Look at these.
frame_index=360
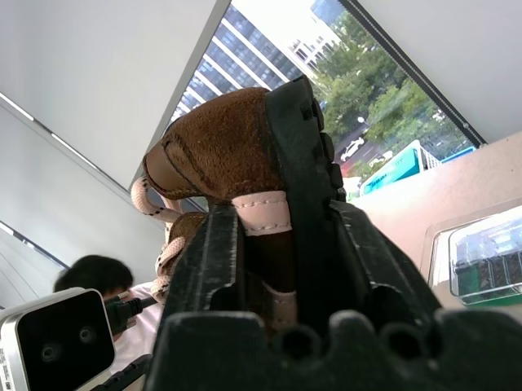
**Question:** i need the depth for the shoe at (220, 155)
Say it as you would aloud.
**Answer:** nine centimetres

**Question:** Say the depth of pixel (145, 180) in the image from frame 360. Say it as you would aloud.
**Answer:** thirteen centimetres

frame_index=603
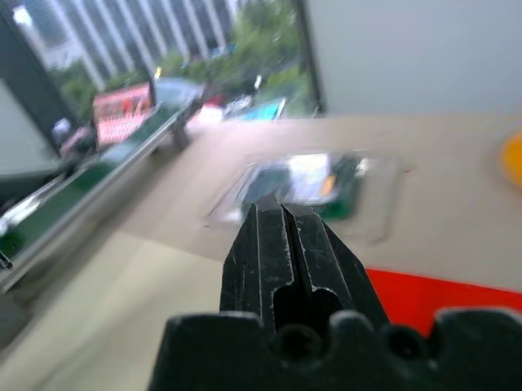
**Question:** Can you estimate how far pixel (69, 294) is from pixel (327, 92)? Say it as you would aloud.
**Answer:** ninety-two centimetres

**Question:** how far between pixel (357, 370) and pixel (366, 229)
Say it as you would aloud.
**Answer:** thirty-one centimetres

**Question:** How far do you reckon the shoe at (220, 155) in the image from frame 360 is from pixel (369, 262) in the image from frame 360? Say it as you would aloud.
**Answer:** five centimetres

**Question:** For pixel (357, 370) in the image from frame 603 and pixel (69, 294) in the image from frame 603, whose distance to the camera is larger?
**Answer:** pixel (69, 294) in the image from frame 603

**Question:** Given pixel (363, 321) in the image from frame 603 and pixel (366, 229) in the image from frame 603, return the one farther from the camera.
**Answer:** pixel (366, 229) in the image from frame 603

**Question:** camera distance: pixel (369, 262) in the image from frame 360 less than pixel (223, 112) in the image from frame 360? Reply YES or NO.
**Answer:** YES

